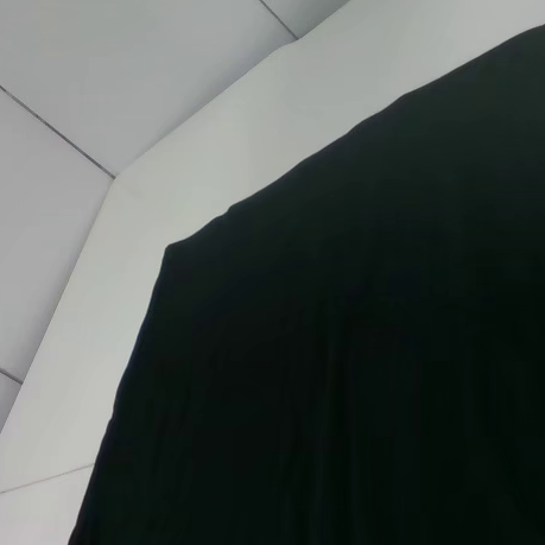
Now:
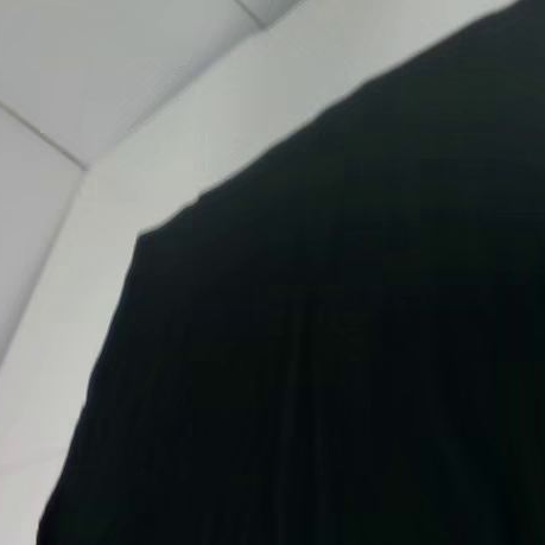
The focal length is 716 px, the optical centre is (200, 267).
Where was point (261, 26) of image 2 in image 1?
[293, 37]
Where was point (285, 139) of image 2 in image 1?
[319, 152]
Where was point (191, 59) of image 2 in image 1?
[221, 69]
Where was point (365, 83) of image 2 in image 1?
[403, 96]
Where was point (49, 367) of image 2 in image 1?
[76, 378]
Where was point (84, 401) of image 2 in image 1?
[113, 415]
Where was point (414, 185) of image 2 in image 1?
[458, 203]
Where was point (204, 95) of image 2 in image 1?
[234, 105]
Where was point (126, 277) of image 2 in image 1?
[155, 289]
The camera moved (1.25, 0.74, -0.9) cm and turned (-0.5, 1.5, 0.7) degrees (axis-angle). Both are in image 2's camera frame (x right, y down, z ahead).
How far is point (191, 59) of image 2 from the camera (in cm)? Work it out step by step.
Same point in image 1: (221, 69)
Lens distortion: small
Without the rotation = (221, 69) rotated by (0.5, -1.5, -0.7) degrees = (200, 62)
Disparity in x = 200 - 191 = 9 px, too small to triangulate
Depth: about 108.6 cm
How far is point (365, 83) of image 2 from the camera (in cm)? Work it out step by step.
Same point in image 1: (403, 96)
Lens distortion: small
Without the rotation = (403, 96) rotated by (0.5, -1.5, -0.7) degrees = (381, 88)
Disparity in x = 381 - 365 = 16 px
Pixels from centre = 381 - 200 = 181 px
Depth = (focal length * move right - pixels from centre * move ahead) / disparity = (716 * 1.25 - 181 * (-0.9)) / 16 = (895 - (-162.9)) / 16 = 1057.9 / 16 = 66.1 cm
